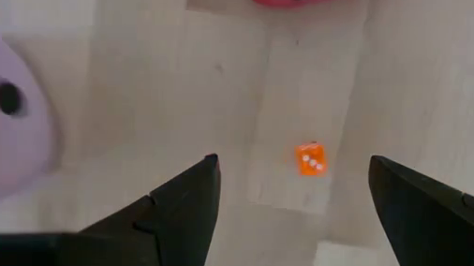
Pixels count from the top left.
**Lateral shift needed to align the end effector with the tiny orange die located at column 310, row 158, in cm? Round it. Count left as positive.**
-1

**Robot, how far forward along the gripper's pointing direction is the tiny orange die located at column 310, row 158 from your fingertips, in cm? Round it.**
5

